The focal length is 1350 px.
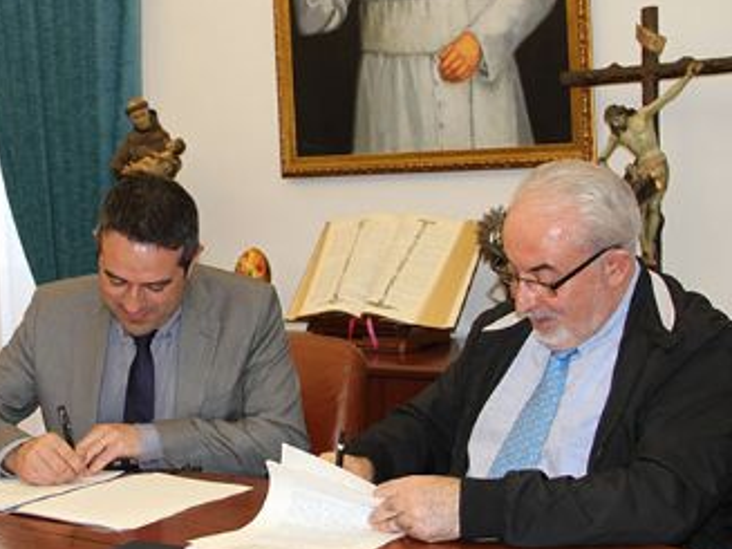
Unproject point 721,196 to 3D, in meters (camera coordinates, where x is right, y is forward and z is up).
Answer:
(1.03, 4.03, 0.23)

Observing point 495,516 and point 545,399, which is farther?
point 545,399

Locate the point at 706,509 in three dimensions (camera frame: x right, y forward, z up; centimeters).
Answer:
(53, 220, -37)

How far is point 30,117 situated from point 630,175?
266 centimetres

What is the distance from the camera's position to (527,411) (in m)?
2.60

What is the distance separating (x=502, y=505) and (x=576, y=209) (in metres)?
0.63

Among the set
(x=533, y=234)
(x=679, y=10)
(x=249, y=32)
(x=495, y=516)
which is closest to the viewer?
(x=495, y=516)

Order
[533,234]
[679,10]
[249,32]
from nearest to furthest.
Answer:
[533,234], [679,10], [249,32]

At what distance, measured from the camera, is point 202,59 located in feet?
16.6

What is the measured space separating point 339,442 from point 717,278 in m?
1.55

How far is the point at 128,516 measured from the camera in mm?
2269

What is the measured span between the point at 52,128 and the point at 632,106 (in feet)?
7.72

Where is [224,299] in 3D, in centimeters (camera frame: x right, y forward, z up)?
(-32, 308, -6)

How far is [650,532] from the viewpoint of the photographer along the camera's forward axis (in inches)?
83.5

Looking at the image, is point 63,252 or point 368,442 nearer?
point 368,442

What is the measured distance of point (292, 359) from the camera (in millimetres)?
3136

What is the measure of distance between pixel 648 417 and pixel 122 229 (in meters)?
1.17

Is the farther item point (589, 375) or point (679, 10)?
point (679, 10)

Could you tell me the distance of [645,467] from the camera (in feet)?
7.23

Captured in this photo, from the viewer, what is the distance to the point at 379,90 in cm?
454

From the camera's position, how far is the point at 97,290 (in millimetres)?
3134

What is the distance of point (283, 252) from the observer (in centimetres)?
492

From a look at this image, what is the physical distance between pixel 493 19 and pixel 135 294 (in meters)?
1.87
